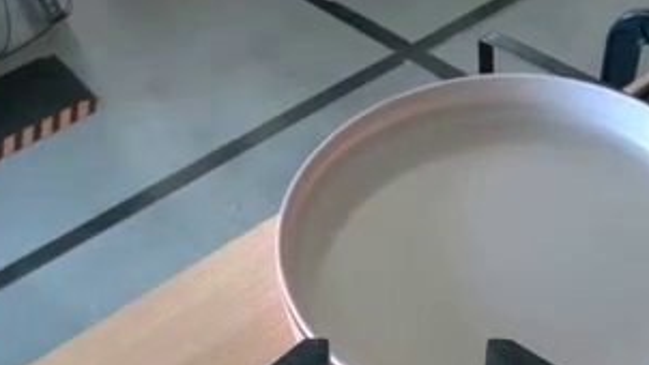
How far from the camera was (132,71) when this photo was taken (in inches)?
99.56

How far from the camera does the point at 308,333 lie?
0.852 ft

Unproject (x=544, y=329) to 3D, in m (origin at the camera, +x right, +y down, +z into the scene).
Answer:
(0.089, 0.060, 0.274)

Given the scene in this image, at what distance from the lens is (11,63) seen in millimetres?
2706

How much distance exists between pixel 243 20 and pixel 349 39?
0.457 metres

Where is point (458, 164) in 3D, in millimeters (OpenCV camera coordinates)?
(65, -8, 337)

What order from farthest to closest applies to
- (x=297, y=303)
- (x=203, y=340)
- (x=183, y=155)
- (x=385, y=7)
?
(x=385, y=7) > (x=183, y=155) > (x=203, y=340) > (x=297, y=303)

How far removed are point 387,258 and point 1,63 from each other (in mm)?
2754

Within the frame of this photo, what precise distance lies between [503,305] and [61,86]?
2.475 metres

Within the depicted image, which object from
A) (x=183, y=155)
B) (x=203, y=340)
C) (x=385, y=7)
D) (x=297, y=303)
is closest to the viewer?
(x=297, y=303)

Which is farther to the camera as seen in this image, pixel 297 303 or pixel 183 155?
pixel 183 155

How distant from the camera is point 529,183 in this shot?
0.322 m

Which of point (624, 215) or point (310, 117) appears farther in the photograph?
point (310, 117)

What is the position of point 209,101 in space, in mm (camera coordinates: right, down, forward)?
(-370, -256, 2316)

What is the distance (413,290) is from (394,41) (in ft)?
7.217

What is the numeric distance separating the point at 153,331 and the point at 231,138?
1854 mm

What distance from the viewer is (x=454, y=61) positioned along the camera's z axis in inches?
89.73

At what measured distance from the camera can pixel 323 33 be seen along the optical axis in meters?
2.539

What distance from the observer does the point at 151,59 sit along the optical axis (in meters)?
2.574

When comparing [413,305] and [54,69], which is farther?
[54,69]

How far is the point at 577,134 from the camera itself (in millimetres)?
331

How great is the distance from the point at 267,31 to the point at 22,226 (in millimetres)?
1124

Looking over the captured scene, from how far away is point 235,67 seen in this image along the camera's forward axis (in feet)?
8.051
